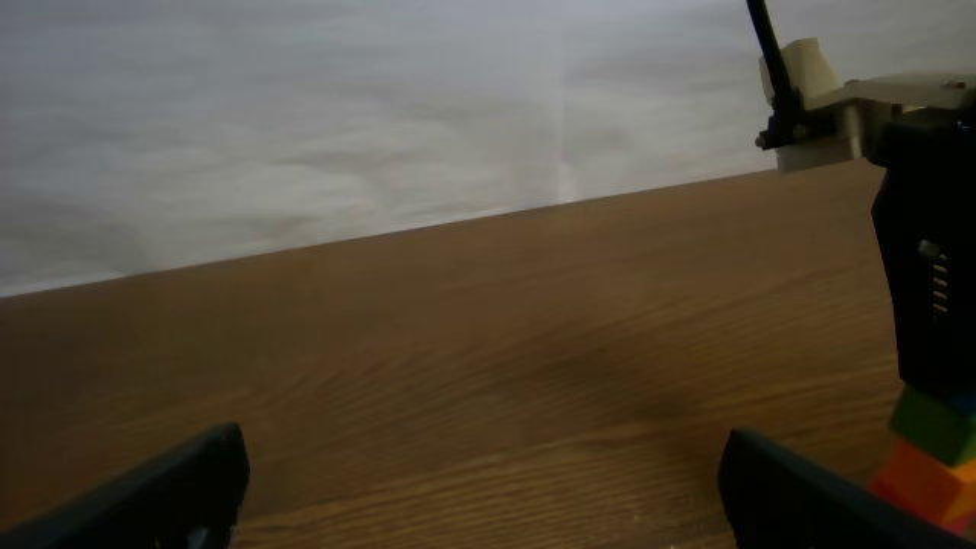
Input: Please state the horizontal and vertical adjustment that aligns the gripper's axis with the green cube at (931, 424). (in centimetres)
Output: right 19.3 and down 8.1
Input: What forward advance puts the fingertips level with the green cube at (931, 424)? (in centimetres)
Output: 10.6
